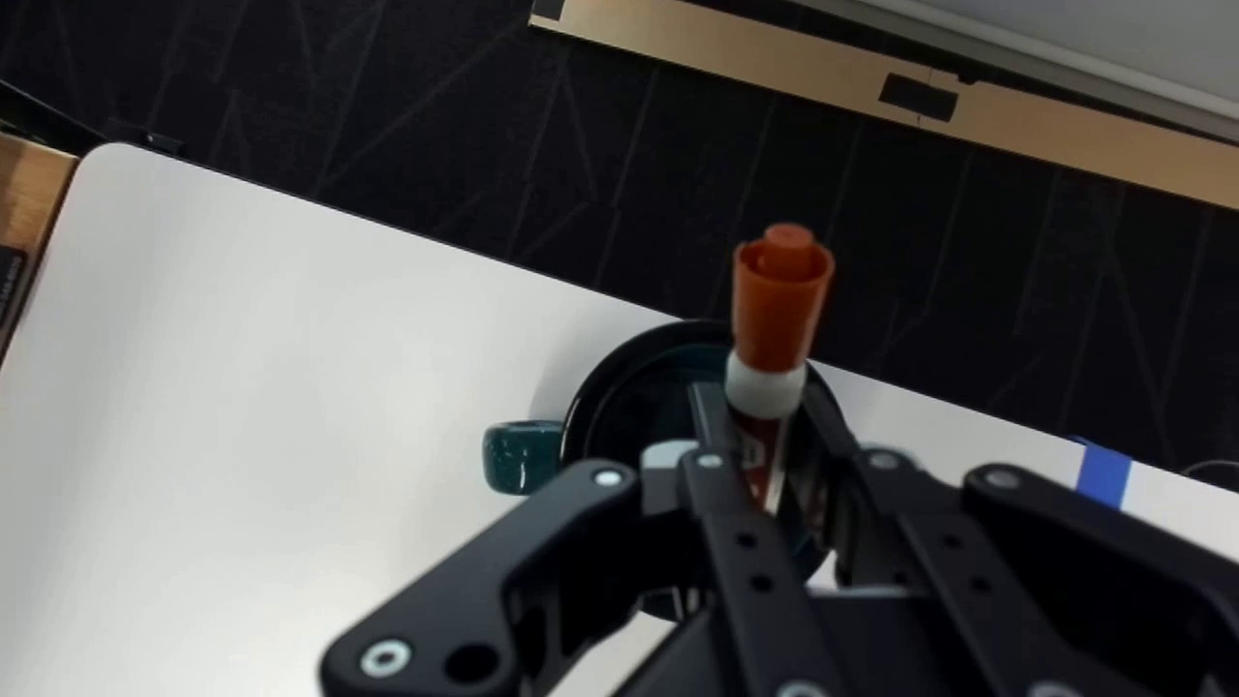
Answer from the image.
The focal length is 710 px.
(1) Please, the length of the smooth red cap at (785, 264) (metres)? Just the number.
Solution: 0.031
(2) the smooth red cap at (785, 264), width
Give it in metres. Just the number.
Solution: 0.018
